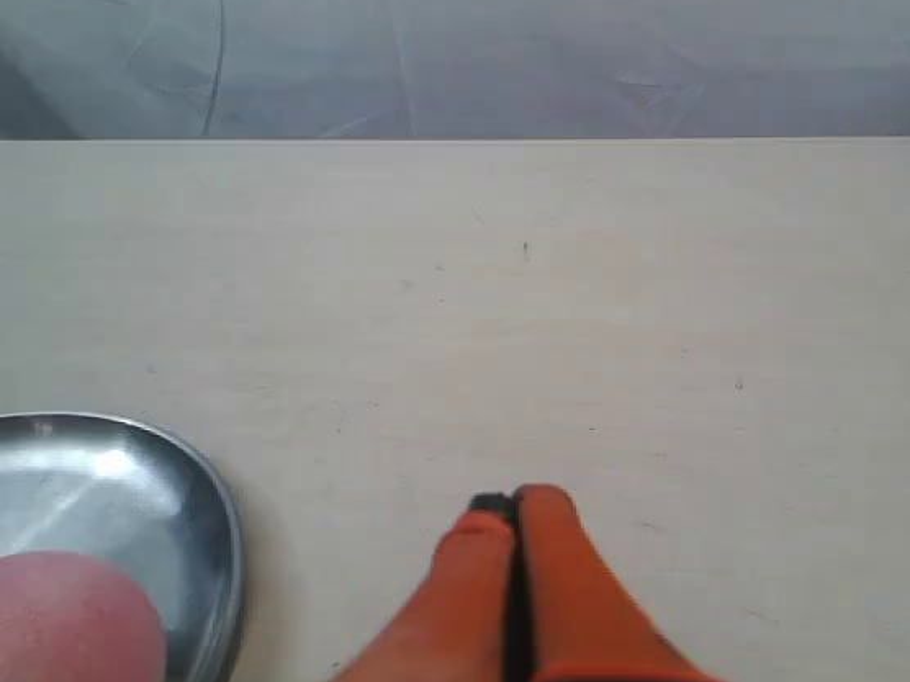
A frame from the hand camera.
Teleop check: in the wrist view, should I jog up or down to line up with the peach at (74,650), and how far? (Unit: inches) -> down: 4.1
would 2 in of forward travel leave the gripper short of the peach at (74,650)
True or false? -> true
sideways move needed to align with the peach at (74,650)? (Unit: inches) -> left: 5.3
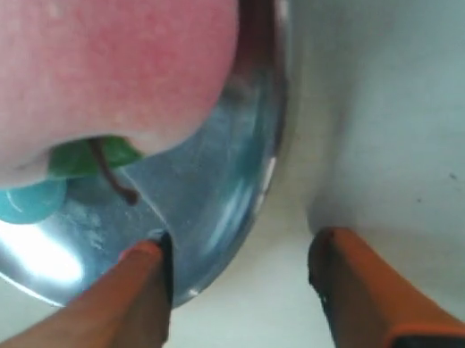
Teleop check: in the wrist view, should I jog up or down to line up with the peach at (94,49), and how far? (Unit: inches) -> up: 2.4
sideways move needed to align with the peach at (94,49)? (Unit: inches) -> left: 1.1
